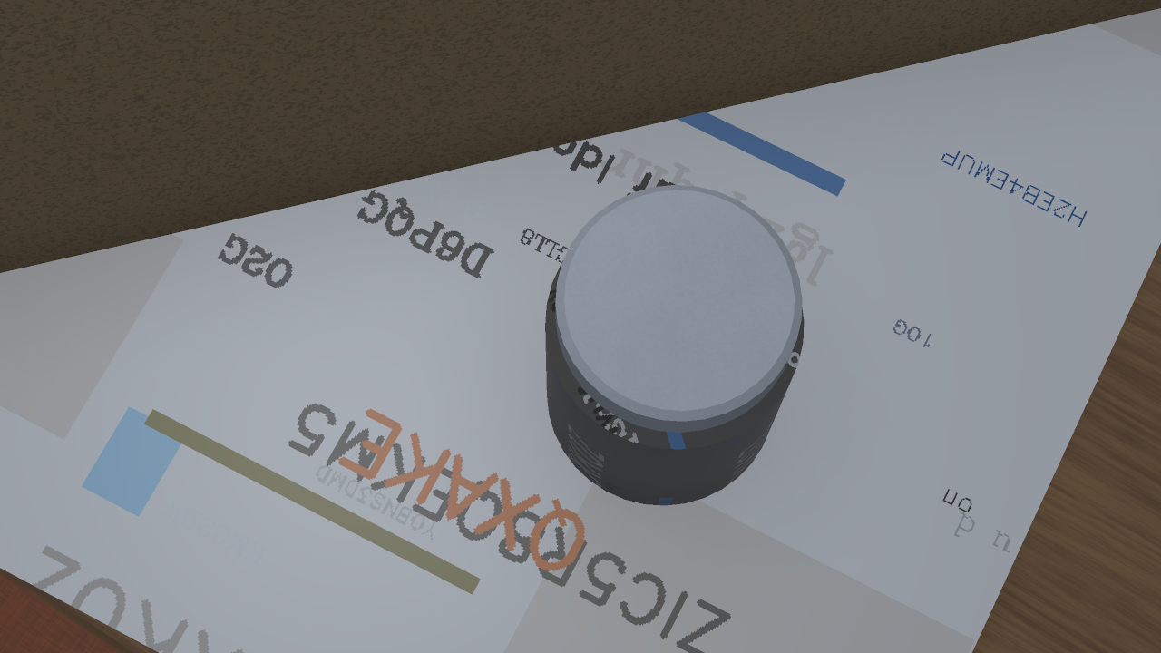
Query: What's the range from the camera to the spot at pixel 577,326?
A. 29.9 centimeters B. 46.9 centimeters C. 73.7 centimeters
Result: B
Query: What is the distance between the spot at pixel 979,67 and the jar at 670,343, measured point to point?
A. 6.6 centimeters B. 17.3 centimeters C. 10.7 centimeters
Result: B
Query: Work out which of the spot at pixel 660,96 and the jar at 670,343 is closer to the camera.
A. the spot at pixel 660,96 B. the jar at 670,343
Result: B
